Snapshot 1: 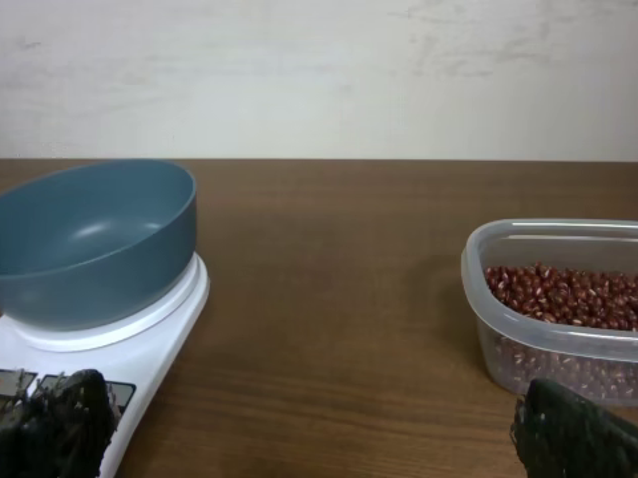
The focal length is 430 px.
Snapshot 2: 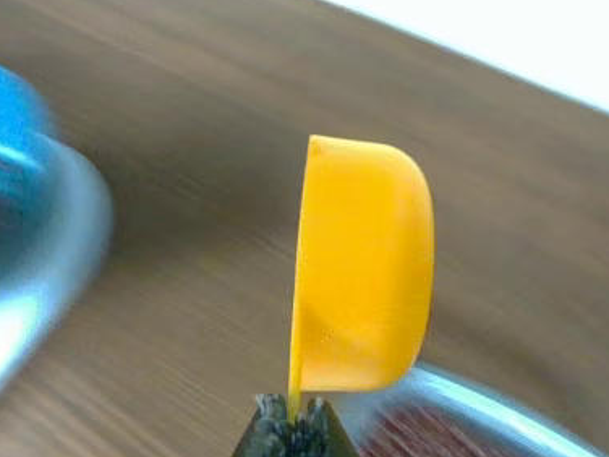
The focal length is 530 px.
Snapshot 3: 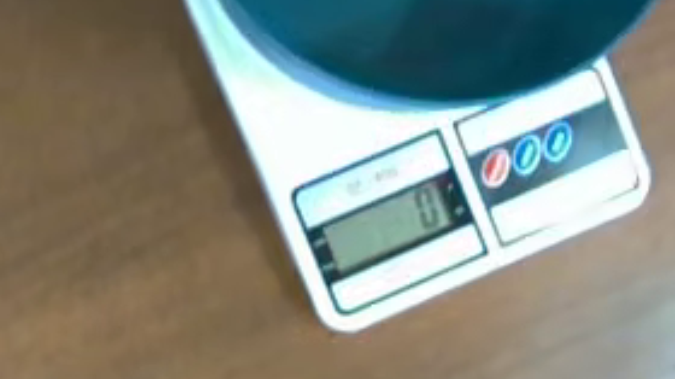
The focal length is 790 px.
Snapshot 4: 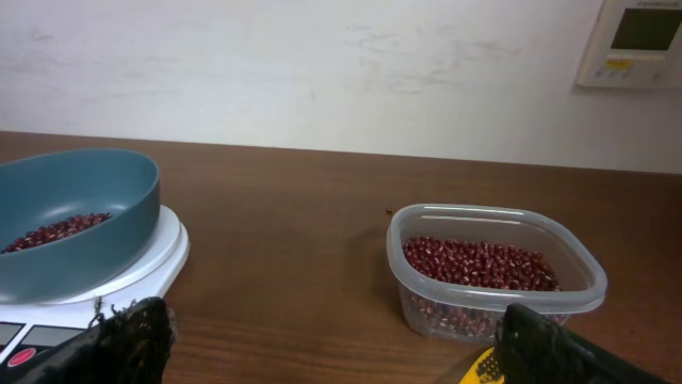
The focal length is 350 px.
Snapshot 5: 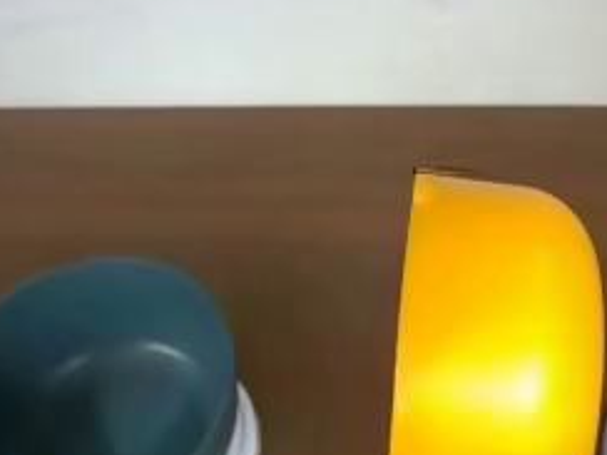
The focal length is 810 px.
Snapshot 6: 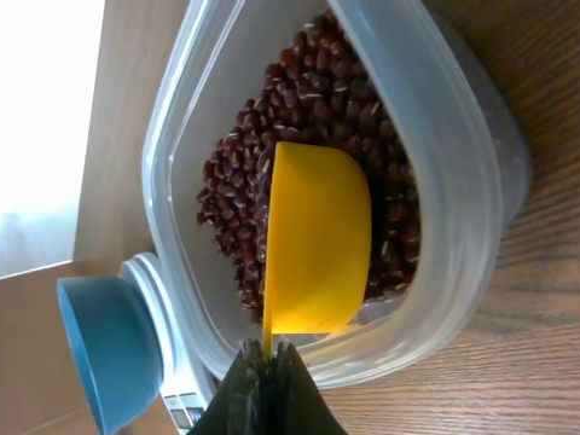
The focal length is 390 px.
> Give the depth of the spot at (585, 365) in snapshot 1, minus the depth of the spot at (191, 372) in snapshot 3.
-8.7 centimetres
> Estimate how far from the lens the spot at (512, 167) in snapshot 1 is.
~55.6 centimetres
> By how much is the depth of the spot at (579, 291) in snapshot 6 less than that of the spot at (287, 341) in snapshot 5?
42.3 centimetres
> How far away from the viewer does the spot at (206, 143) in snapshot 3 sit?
~33.6 centimetres
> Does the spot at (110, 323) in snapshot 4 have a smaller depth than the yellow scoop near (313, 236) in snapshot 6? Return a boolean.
true
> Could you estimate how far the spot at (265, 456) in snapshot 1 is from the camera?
~25.0 centimetres
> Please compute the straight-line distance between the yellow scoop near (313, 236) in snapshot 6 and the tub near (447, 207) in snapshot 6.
~4.0 centimetres
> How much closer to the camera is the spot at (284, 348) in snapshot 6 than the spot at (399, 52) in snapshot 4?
45.2 centimetres
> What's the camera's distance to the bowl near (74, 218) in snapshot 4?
~34.8 centimetres
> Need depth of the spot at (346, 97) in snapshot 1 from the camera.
~56.8 centimetres
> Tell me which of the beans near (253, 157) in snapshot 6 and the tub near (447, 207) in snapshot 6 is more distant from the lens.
the beans
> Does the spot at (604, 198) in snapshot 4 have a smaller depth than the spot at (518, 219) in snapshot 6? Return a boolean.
false
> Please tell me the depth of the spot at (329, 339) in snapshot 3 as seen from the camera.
~33.1 centimetres
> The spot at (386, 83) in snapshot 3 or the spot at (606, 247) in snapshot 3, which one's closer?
the spot at (386, 83) in snapshot 3
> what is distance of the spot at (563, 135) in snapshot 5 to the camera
~62.0 centimetres
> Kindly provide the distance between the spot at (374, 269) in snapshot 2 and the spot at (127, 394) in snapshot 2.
~27.1 centimetres
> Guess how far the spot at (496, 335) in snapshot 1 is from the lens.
~24.6 centimetres
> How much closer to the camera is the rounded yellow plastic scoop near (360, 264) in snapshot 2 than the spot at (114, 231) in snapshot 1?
27.7 centimetres
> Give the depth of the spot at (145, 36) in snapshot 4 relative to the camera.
~55.7 centimetres
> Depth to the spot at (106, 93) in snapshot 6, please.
~49.5 centimetres
